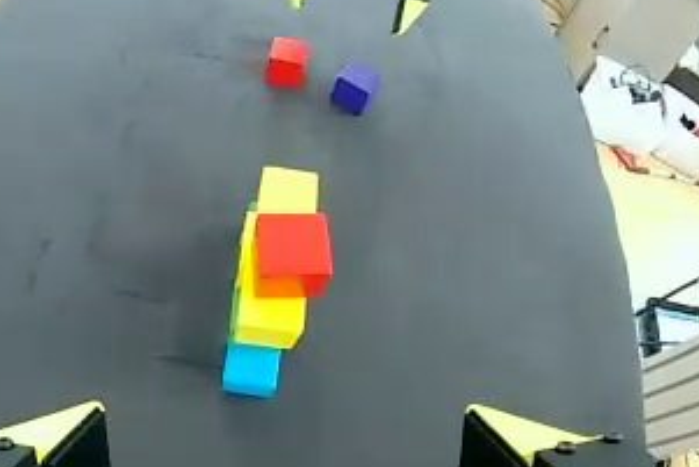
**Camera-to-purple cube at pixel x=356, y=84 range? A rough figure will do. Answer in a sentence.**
Looking through the camera, the purple cube at pixel x=356, y=84 is about 0.39 meters away.

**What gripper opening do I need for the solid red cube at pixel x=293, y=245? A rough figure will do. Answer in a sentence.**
A grasp on the solid red cube at pixel x=293, y=245 requires a jaw opening of about 0.03 meters.

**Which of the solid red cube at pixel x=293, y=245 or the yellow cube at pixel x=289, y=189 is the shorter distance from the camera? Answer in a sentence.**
Looking at the solid red cube at pixel x=293, y=245 and the yellow cube at pixel x=289, y=189, the camera sits closer to the solid red cube.

